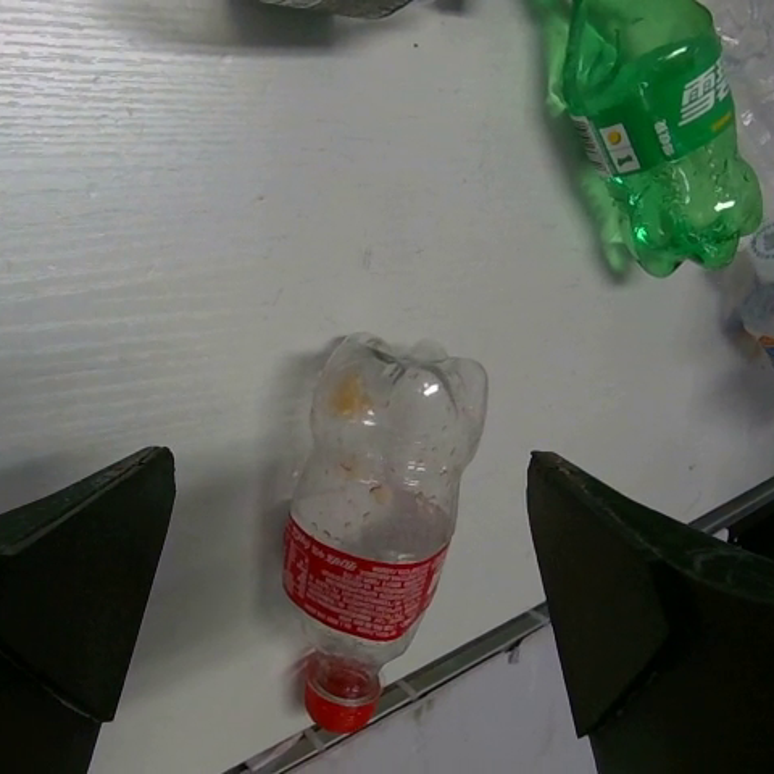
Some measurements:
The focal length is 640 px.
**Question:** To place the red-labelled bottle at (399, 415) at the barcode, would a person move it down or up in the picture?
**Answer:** up

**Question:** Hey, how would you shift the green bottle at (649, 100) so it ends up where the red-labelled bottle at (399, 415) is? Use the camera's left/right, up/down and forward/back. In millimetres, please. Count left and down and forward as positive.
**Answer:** (101, 123, -46)

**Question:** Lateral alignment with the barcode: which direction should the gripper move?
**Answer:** right

